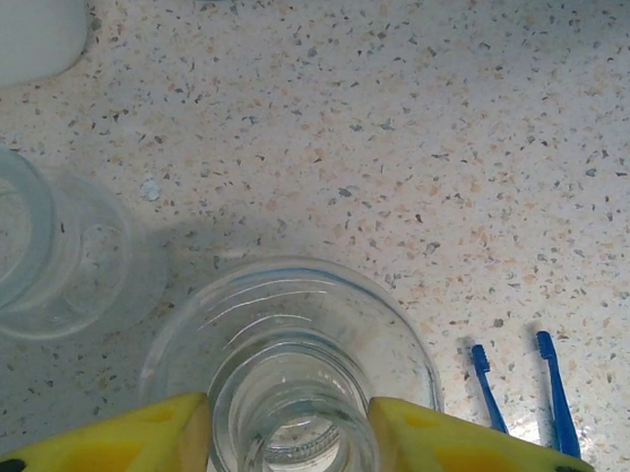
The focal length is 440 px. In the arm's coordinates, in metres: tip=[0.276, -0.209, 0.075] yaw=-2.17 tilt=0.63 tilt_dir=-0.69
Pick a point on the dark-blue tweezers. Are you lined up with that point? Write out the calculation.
Dark-blue tweezers: pixel (559, 402)
Spot straight below the gripper: (286, 415)
Offset right in the picture ≈ 0.100 m
Offset up in the picture ≈ -0.007 m, after correcting for the viewing angle (in raw pixels, the point is above the landing spot)
Picture right, in the arm's axes = (cos(yaw), sin(yaw)) = (cos(-2.17), sin(-2.17)) = (-0.564, -0.826)
Picture up, in the arm's axes = (-sin(yaw), cos(yaw)) = (0.826, -0.564)
Move = offset right × picture right + offset up × picture up = 0.100 × (-0.564, -0.826) + (-0.007) × (0.826, -0.564) = (-0.062, -0.079) m
Goal = tip + move = (0.276, -0.209) + (-0.062, -0.079) = (0.214, -0.288) m
Length of the move = √((-0.062)² + (-0.079)²) = 0.100 m
Lined up (within 0.02 m)? 0.100 ≥ 0.02, so no
